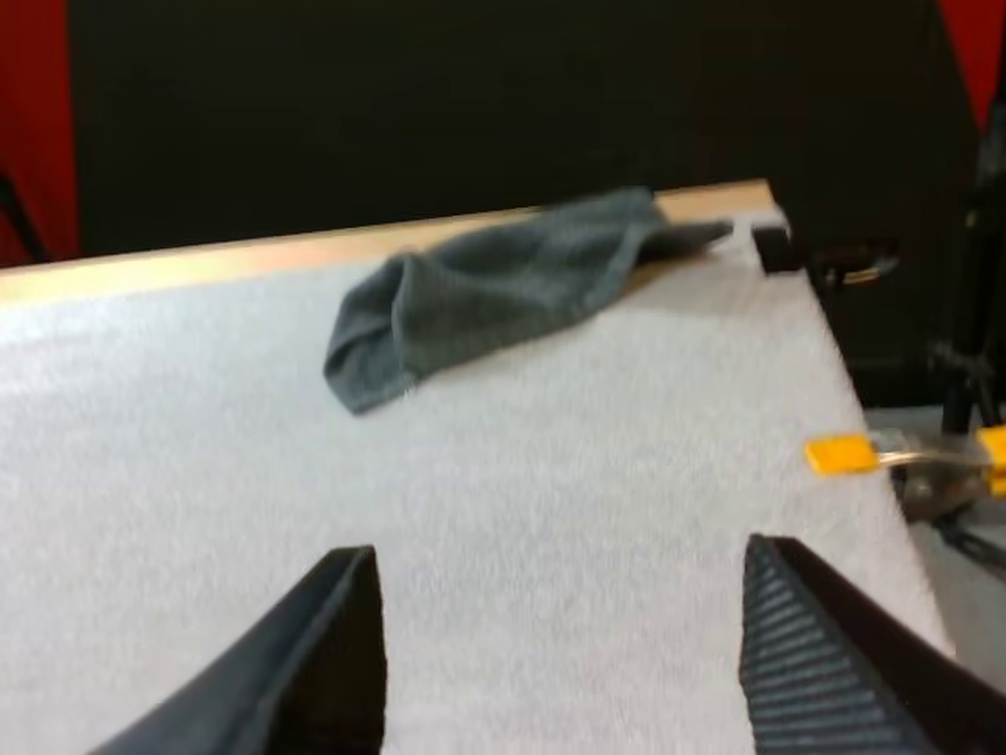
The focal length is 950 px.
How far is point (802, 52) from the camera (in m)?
1.027
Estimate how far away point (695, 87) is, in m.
1.055
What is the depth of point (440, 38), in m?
1.038
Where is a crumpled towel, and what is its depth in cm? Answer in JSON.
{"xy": [505, 290], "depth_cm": 64.4}
